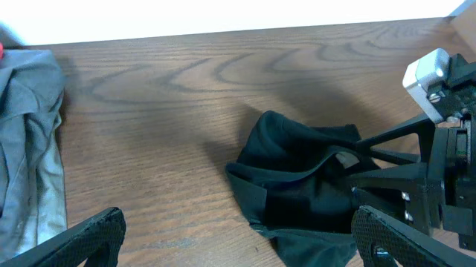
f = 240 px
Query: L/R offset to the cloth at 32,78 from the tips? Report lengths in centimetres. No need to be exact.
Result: Left 23 centimetres
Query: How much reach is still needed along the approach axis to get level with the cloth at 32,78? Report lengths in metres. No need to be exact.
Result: Approx. 0.19 metres
